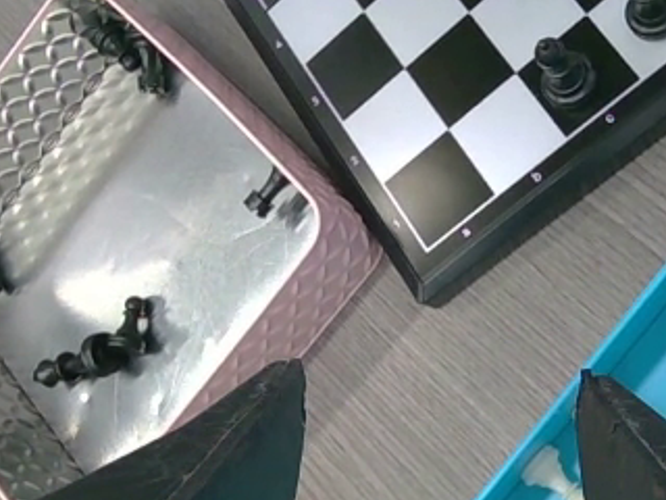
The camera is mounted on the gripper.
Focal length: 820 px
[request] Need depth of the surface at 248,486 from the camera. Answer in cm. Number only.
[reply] 11.0
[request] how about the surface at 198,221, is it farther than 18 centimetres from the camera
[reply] Yes.
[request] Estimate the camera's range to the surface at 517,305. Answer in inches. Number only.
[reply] 11.5
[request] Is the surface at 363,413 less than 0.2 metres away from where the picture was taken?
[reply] No.
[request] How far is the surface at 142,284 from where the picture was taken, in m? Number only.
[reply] 0.375
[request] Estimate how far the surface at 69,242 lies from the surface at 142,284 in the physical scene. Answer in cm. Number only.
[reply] 4.9
